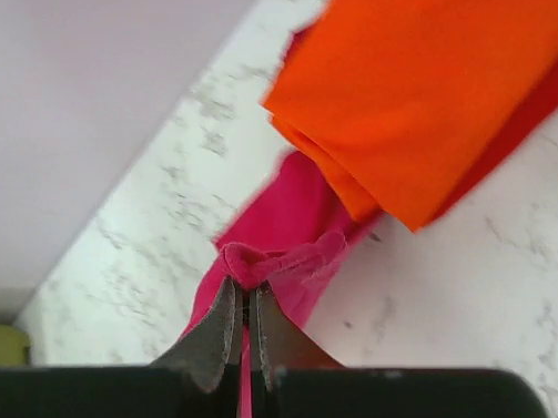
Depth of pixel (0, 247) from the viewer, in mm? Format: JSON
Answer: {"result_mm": 652}
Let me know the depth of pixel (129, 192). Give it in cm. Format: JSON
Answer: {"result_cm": 64.1}
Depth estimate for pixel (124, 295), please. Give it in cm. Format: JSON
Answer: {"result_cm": 59.0}
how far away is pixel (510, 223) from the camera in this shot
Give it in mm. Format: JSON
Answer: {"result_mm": 324}
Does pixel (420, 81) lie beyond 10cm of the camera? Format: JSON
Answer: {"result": true}
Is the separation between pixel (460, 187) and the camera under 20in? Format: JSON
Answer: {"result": true}
